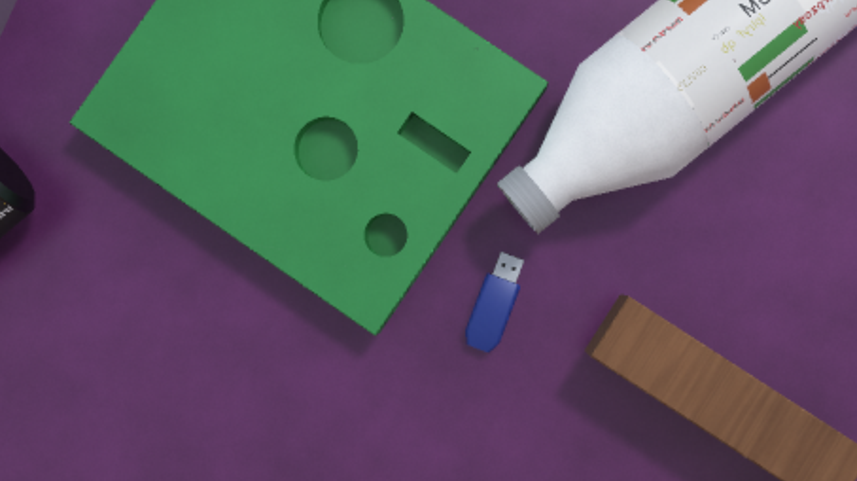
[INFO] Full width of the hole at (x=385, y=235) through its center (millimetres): 21 mm
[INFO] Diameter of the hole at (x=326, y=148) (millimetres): 30 mm
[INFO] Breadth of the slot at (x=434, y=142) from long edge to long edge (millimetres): 12 mm
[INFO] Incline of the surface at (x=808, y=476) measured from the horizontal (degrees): 0°
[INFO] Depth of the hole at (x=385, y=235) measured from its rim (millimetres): 16 mm
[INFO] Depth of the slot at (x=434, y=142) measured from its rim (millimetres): 14 mm
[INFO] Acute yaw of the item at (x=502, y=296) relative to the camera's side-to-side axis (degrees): 69°
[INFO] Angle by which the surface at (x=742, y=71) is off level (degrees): 30°
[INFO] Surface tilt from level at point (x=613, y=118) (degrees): 27°
